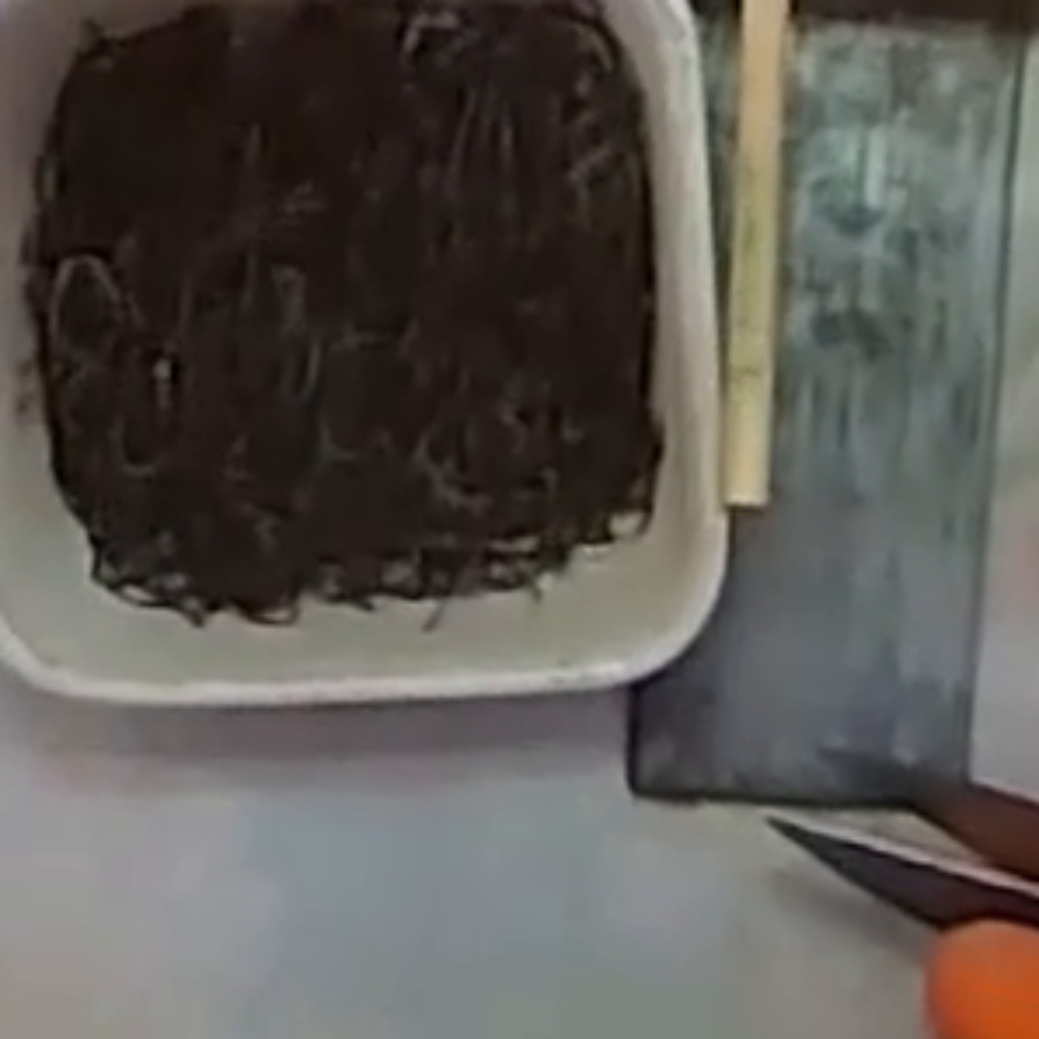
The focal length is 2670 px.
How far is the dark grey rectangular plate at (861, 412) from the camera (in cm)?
30.2
